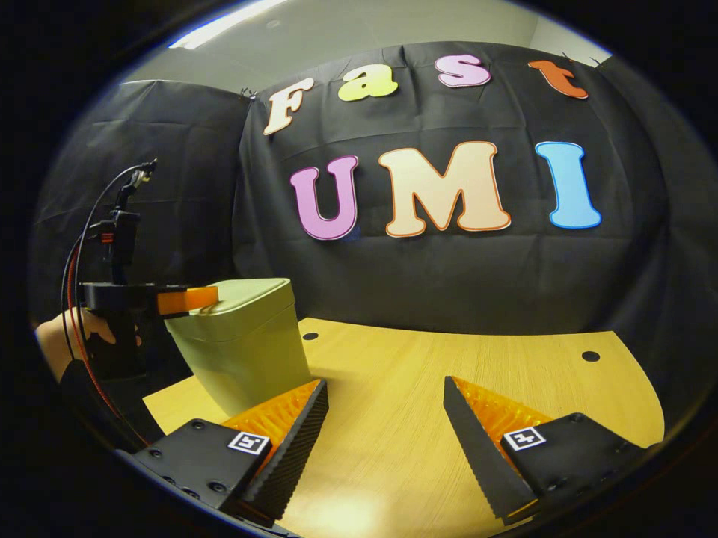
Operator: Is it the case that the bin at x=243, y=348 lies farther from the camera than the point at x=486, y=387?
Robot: no
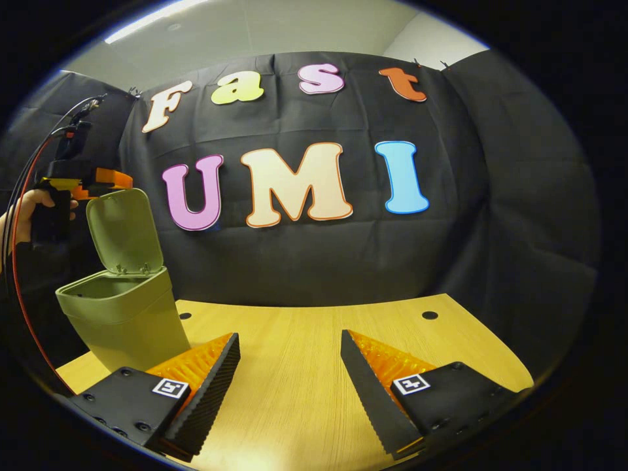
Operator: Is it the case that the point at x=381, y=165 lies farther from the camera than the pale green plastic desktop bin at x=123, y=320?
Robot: yes
